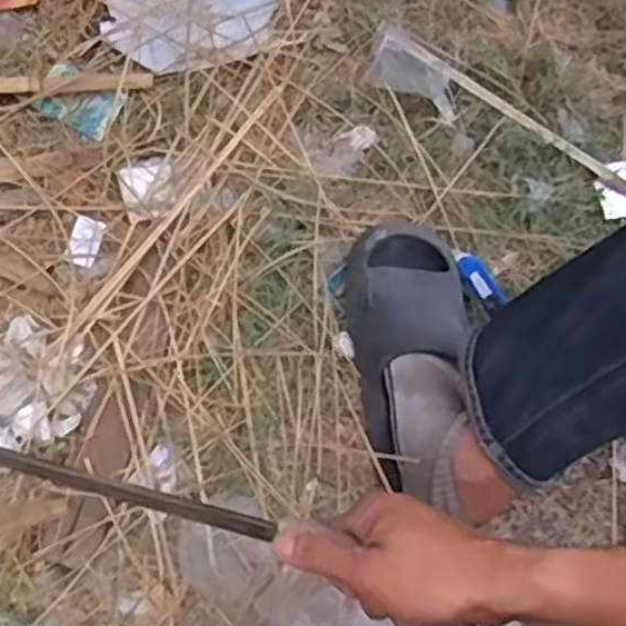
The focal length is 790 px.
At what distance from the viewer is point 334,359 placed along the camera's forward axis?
80.2 centimetres

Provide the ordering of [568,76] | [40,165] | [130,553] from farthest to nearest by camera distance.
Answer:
[568,76]
[40,165]
[130,553]

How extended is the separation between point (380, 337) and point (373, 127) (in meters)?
0.256

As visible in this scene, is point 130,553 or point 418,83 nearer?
point 130,553

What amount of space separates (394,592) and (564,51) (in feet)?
2.237

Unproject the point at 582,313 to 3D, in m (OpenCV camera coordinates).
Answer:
(0.201, -0.001, 0.616)

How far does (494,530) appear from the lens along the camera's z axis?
0.815m

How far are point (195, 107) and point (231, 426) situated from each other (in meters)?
0.354

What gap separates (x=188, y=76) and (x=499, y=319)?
17.15 inches

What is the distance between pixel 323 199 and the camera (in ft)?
2.727

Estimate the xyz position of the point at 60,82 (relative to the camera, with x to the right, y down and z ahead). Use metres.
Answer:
(-0.281, -0.257, 0.839)

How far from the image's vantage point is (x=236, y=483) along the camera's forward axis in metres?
0.770

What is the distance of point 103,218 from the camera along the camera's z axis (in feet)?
2.693

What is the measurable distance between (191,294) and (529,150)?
395 mm

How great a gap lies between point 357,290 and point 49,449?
1.139ft

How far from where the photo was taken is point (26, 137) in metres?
0.830

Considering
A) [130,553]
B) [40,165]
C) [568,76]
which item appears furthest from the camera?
[568,76]

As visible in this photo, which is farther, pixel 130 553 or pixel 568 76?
pixel 568 76

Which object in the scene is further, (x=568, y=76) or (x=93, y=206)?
(x=568, y=76)

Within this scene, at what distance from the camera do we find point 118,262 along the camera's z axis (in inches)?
31.77

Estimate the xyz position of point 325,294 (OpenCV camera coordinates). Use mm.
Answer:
(12, -21, 827)

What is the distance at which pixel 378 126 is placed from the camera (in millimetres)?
873

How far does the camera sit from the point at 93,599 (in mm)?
730
